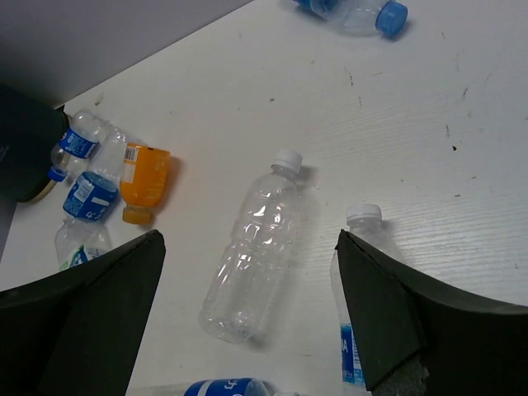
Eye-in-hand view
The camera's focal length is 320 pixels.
With scissors working up from the picture's bottom, which of the white cap at (286,158) or the white-capped bottle at (253,259) do they reach first?
(A) the white cap
(B) the white-capped bottle
=> (B)
Suppose you tipped the photo onto its side so its top edge faced right. Which of the white cap at (286,158) or the white-capped bottle at (253,259) would sit nearer the right edge?
(A) the white-capped bottle
(B) the white cap
=> (B)
